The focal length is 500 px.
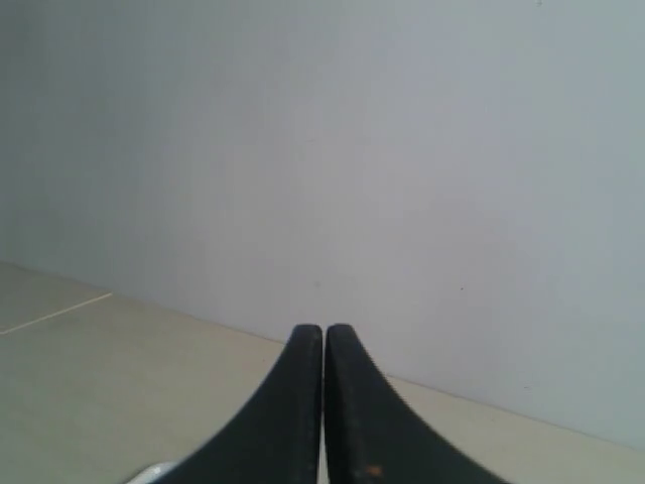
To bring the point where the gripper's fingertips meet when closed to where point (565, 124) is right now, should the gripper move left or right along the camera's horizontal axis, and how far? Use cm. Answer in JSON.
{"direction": "right", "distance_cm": 28.2}

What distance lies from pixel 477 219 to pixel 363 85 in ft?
0.782

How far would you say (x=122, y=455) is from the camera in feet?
1.952

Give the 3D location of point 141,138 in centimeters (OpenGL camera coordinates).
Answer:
(-32.6, 15.2, -90.7)

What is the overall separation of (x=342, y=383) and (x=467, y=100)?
595mm

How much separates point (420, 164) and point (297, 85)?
8.62 inches

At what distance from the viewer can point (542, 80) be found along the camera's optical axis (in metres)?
0.582

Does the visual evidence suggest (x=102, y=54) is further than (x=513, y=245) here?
Yes

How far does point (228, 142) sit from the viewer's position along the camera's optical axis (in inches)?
32.23

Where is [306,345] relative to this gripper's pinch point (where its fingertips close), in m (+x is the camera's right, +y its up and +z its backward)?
(-0.005, 0.008, 0.017)

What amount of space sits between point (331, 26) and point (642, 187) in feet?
1.424

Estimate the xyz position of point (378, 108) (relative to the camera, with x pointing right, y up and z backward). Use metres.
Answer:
(0.079, 0.156, -0.683)

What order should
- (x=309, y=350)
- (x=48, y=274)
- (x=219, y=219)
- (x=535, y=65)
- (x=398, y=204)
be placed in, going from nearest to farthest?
(x=309, y=350)
(x=535, y=65)
(x=398, y=204)
(x=219, y=219)
(x=48, y=274)

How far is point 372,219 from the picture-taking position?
0.726 m

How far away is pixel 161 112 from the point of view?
2.853 feet

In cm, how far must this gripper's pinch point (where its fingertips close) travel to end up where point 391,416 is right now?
4.4

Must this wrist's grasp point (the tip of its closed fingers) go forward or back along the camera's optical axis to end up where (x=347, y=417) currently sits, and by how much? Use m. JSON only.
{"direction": "back", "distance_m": 0.042}

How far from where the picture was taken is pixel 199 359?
816mm

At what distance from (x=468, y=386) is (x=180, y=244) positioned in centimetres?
55.2

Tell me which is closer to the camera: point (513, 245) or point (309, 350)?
point (309, 350)

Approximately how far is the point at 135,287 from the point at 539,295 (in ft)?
2.500

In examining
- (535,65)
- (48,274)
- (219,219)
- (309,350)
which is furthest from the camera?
(48,274)

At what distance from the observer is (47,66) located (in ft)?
3.203

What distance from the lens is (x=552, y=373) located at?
65.0cm

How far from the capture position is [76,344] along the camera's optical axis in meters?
0.860

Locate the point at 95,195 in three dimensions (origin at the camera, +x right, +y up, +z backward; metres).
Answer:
(-0.453, 0.054, -1.003)
